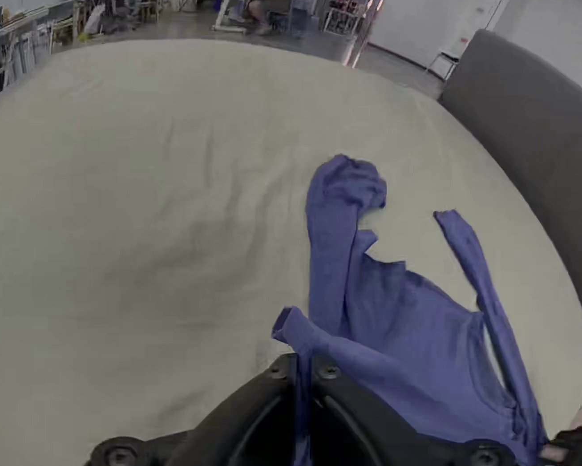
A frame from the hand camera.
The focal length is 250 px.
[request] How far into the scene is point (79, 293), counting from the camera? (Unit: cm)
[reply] 20.6 centimetres
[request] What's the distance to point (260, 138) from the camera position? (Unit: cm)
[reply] 43.2 centimetres
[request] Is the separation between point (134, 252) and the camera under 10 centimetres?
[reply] No
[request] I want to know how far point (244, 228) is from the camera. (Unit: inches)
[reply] 12.2 inches
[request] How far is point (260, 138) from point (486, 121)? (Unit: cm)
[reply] 104.6 centimetres
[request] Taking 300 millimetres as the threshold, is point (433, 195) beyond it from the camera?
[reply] Yes
